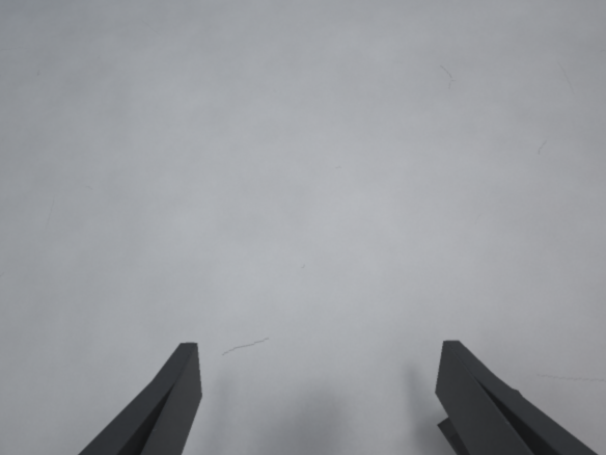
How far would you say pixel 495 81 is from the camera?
0.598 ft

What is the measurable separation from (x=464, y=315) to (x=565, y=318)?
0.137 feet

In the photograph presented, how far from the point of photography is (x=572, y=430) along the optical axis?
0.121 m

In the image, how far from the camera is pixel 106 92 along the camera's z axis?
0.237 meters

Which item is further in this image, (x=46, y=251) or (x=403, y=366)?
(x=46, y=251)

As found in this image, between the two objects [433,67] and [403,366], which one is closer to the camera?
[403,366]

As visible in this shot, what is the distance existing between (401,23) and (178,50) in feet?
0.555

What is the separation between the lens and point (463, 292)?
5.70 inches

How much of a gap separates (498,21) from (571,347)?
0.198 meters

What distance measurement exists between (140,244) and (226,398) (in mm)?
102

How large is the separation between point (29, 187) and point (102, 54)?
0.125 m

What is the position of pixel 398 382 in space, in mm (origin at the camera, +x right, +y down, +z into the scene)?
(44, 70, 136)

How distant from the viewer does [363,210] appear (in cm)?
16.8

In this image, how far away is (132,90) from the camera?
23.3cm

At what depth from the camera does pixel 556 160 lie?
159mm

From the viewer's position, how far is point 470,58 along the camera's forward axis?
0.627 ft

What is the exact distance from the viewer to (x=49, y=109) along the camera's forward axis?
242mm

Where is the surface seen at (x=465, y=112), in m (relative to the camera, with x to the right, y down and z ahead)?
(0.096, -0.067, 0.178)

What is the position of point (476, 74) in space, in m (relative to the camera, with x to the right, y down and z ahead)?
(0.107, -0.094, 0.186)

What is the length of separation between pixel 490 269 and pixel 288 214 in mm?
107
